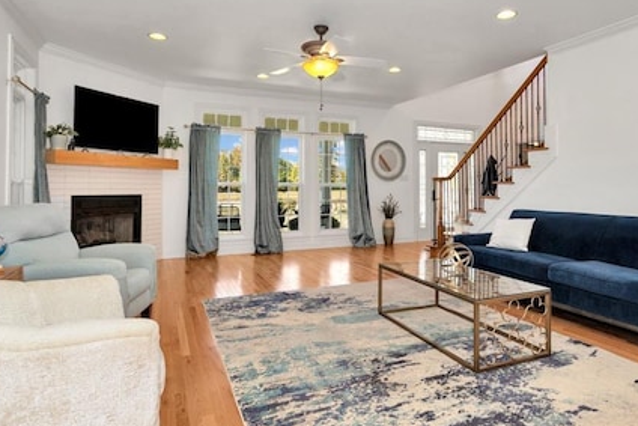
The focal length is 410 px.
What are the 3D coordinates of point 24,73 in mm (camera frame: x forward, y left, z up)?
(4267, 2989, 1444)

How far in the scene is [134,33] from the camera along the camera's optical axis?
4.10 meters

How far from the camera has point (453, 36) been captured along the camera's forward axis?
398 centimetres

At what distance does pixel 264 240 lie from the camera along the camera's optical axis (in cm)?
668

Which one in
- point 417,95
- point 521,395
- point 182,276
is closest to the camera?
point 521,395

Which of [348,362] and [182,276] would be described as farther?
[182,276]

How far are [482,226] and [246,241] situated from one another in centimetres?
363

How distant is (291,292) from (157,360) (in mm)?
2802

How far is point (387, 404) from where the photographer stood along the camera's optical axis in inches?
84.0

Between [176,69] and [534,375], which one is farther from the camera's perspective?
[176,69]

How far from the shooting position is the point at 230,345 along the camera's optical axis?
2.97 m

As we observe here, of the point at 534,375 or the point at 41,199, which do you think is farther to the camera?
the point at 41,199

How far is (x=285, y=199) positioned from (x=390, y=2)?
4.27 meters

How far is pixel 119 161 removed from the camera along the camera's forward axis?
5126mm

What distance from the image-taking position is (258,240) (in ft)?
21.9

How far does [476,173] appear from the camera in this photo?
5892 mm

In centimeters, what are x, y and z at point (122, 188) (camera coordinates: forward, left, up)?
(558, 258, 34)

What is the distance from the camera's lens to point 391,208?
24.4 feet

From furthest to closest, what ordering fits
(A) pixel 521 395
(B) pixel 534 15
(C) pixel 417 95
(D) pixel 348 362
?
(C) pixel 417 95, (B) pixel 534 15, (D) pixel 348 362, (A) pixel 521 395

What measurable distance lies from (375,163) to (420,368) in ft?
17.5

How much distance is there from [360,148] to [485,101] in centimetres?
333

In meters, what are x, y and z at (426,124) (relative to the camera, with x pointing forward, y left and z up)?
(7.90, -2.14, 1.77)

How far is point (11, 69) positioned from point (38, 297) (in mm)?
2737
